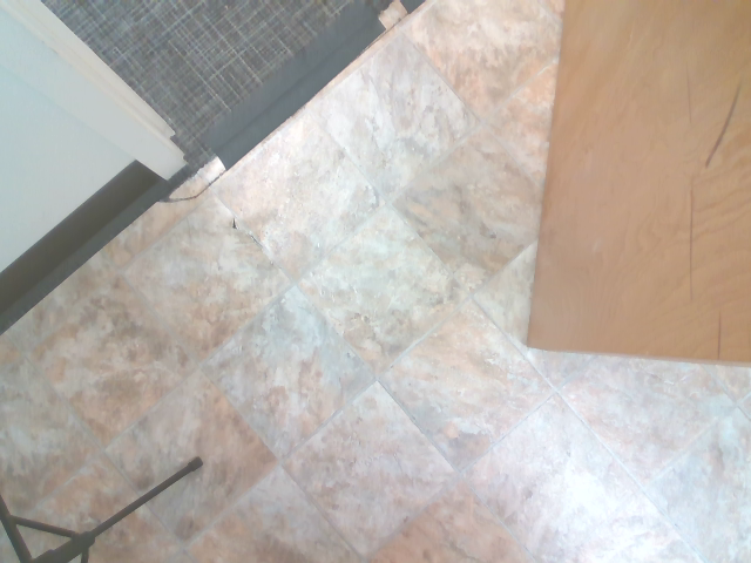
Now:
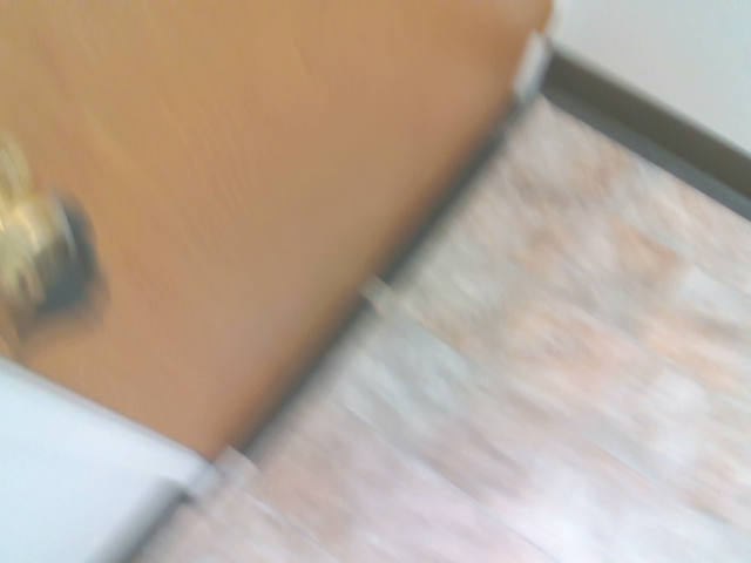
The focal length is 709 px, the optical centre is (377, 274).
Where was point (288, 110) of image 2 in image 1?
out of view
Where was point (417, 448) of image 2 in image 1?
[386, 179]
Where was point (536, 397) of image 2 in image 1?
[527, 156]
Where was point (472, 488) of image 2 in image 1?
[431, 231]
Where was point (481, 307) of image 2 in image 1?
[496, 47]
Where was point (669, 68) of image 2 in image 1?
out of view
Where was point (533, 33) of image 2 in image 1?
out of view
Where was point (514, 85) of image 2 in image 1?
out of view
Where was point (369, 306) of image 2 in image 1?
[372, 18]
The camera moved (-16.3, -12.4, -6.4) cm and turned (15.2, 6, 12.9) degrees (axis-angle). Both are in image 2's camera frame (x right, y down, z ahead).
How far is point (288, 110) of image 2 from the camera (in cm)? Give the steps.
Match in image 1: out of view, so can't triangulate
Depth by eye ≈ 64.6 cm
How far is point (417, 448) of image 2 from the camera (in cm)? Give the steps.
Match in image 1: (386, 179)
Lens distortion: small
Without the rotation = (386, 179) rotated by (-15.2, -6, -12.9) degrees = (311, 376)
Parallax in x = 311 - 417 = -106 px
Pixels from centre = 311 - 377 = -66 px
Depth = (focal length · move right - pixels from centre · move ahead) / parallax = (709 · (-16.3) - (-66) · (-6.4)) / (-106) = (-11556.7 - 422.4) / (-106) = -11979.1 / (-106) = 113.0 cm
